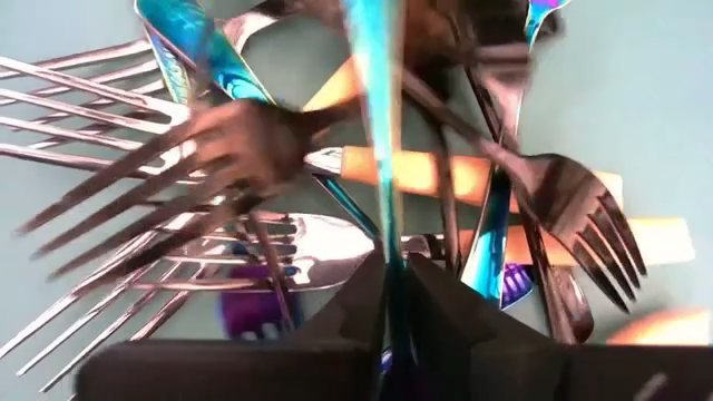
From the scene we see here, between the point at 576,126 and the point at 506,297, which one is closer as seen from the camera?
the point at 506,297

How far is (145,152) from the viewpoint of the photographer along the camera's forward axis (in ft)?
0.305

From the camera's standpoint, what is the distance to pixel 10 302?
3.96 inches

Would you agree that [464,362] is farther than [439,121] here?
No

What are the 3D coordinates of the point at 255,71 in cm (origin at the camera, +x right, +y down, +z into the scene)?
(-3.6, -4.6, 12.5)

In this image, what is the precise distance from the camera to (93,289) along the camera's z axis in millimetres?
106

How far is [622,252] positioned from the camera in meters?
0.109

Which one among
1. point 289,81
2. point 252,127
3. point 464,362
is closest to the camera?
point 464,362

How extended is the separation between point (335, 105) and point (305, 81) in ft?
0.072

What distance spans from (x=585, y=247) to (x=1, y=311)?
16.9cm

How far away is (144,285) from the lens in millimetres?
106

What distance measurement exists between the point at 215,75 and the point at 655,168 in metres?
0.201

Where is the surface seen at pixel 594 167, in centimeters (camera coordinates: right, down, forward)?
(10.7, -1.7, 16.4)

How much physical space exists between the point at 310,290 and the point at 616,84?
0.174 metres

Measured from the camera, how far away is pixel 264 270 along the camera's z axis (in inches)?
4.27

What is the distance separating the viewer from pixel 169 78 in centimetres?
10.7

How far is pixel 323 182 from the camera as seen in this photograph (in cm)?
11.5

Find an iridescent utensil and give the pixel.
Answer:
[373, 111]
